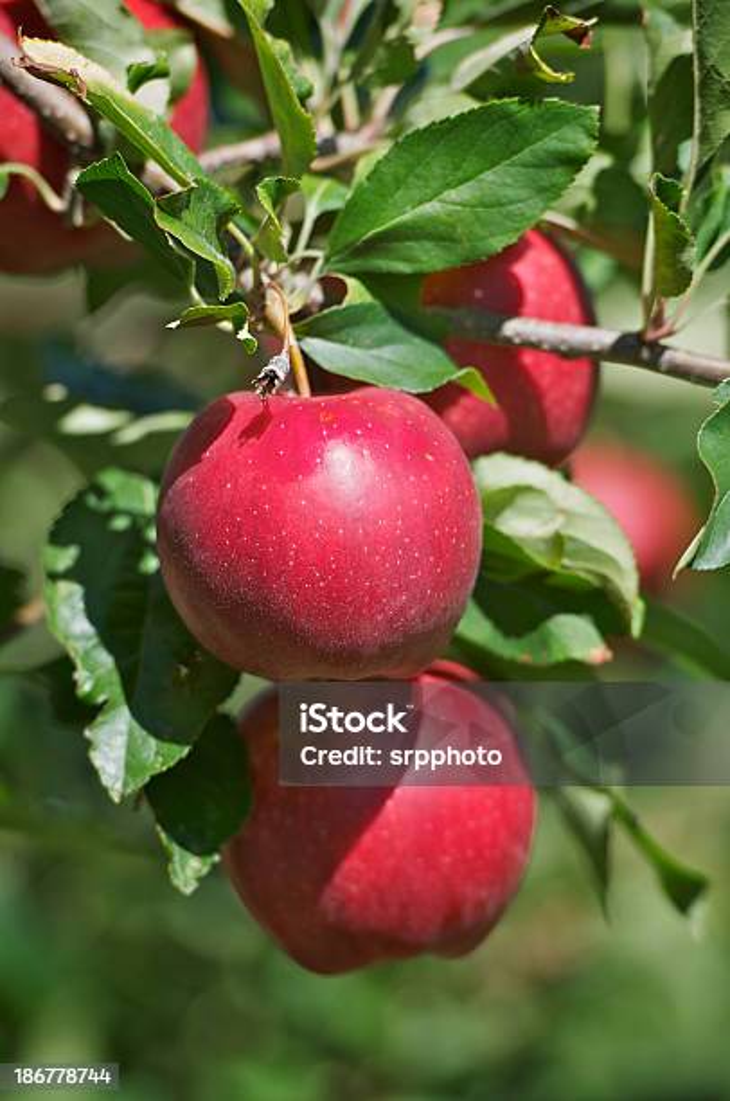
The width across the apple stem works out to 0.1 inches.
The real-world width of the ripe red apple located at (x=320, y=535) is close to 2.9 inches.
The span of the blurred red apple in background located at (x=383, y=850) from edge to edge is 3.0 inches.
